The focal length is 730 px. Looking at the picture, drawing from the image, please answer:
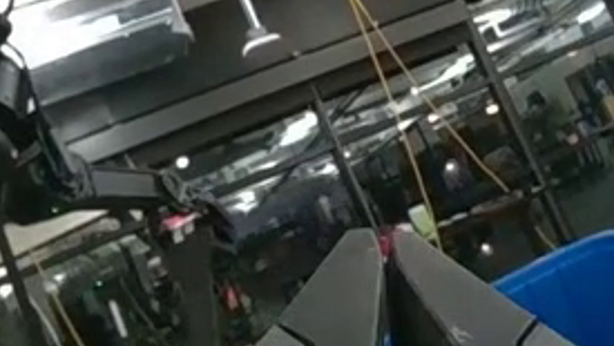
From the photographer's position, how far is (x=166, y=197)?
35.40 inches

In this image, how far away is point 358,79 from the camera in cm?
542.5

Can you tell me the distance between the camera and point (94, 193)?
773mm

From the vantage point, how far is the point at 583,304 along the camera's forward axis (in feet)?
2.038

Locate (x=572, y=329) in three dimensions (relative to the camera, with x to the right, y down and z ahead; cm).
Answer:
(22.7, 13.3, 61.7)

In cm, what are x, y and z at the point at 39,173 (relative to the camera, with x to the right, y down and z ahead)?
(-25.2, -0.1, 69.2)

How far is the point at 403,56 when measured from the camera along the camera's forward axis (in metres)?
5.437

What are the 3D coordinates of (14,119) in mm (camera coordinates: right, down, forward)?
(-264, -49, 662)

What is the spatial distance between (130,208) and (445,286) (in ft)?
2.632

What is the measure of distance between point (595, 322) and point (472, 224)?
4.788m

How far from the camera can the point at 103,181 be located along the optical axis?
79.7 cm

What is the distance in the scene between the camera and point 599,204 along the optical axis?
5.268 meters

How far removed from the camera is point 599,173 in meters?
5.284

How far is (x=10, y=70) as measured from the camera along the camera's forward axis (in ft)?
2.193
